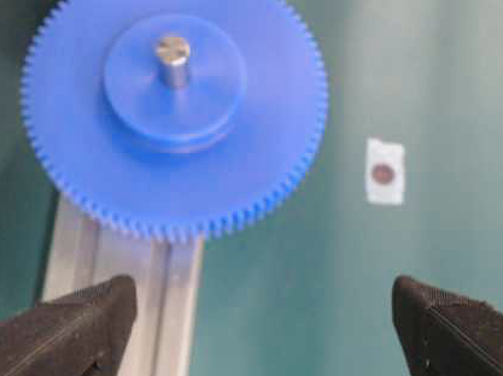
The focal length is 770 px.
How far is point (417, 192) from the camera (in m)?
0.360
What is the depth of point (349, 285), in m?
0.343
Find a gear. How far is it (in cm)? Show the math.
Position in the image: (175, 94)
Edge pixels: (23, 110), (327, 110)
Size in pixels = 327 - 23 = 304 px
Real size ≈ 12.0 cm
Depth = focal length * real size / size in pixels = 770 * 12.0 / 304 = 30.4 cm
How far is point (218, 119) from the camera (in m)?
0.295
